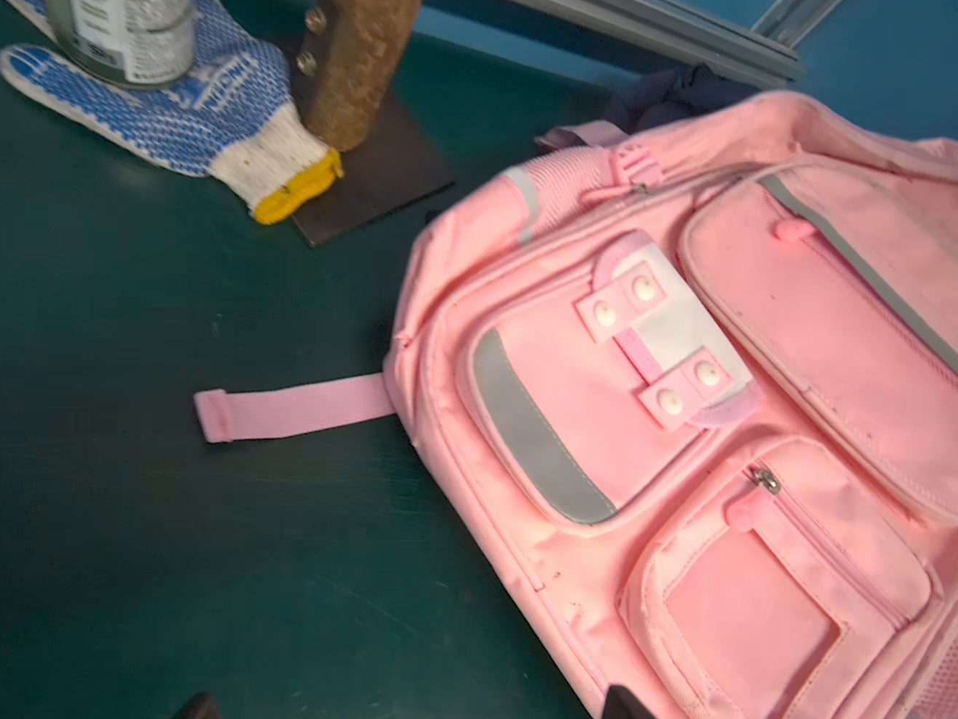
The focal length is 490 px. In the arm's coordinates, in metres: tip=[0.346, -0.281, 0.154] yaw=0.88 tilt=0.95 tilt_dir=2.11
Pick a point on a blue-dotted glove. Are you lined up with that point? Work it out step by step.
Blue-dotted glove: pixel (175, 114)
Spot straight below the gripper: (277, 655)
Error right in the picture ~ -0.083 m
Error up in the picture ~ 0.252 m
Picture right, in the arm's axes = (cos(yaw), sin(yaw)) = (cos(0.88), sin(0.88)) = (0.637, 0.771)
Picture up, in the arm's axes = (-sin(yaw), cos(yaw)) = (-0.771, 0.637)
Move = error right * picture right + error up * picture up = -0.083 * (0.637, 0.771) + 0.252 * (-0.771, 0.637) = (-0.247, 0.097) m
Target = tip + move = (0.346, -0.281) + (-0.247, 0.097) = (0.099, -0.184) m
Length of the move = sqrt((-0.247)**2 + 0.097**2) = 0.265 m
Lined up (within 0.02 m)? 0.265 >= 0.02, so no
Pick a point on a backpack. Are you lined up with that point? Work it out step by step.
Backpack: pixel (778, 438)
Spot straight below the gripper: (277, 655)
Error right in the picture ~ 0.243 m
Error up in the picture ~ 0.098 m
Picture right, in the arm's axes = (cos(yaw), sin(yaw)) = (cos(0.88), sin(0.88)) = (0.637, 0.771)
Picture up, in the arm's axes = (-sin(yaw), cos(yaw)) = (-0.771, 0.637)
Move = error right * picture right + error up * picture up = 0.243 * (0.637, 0.771) + 0.098 * (-0.771, 0.637) = (0.079, 0.250) m
Target = tip + move = (0.346, -0.281) + (0.079, 0.250) = (0.425, -0.031) m
Length of the move = sqrt(0.079**2 + 0.250**2) = 0.262 m
Lined up (within 0.02 m)? 0.262 >= 0.02, so no
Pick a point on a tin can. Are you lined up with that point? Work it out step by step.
Tin can: pixel (122, 9)
Spot straight below the gripper: (277, 655)
Error right in the picture ~ -0.107 m
Error up in the picture ~ 0.260 m
Picture right, in the arm's axes = (cos(yaw), sin(yaw)) = (cos(0.88), sin(0.88)) = (0.637, 0.771)
Picture up, in the arm's axes = (-sin(yaw), cos(yaw)) = (-0.771, 0.637)
Move = error right * picture right + error up * picture up = -0.107 * (0.637, 0.771) + 0.260 * (-0.771, 0.637) = (-0.269, 0.083) m
Target = tip + move = (0.346, -0.281) + (-0.269, 0.083) = (0.077, -0.198) m
Length of the move = sqrt((-0.269)**2 + 0.083**2) = 0.282 m
Lined up (within 0.02 m)? 0.282 >= 0.02, so no
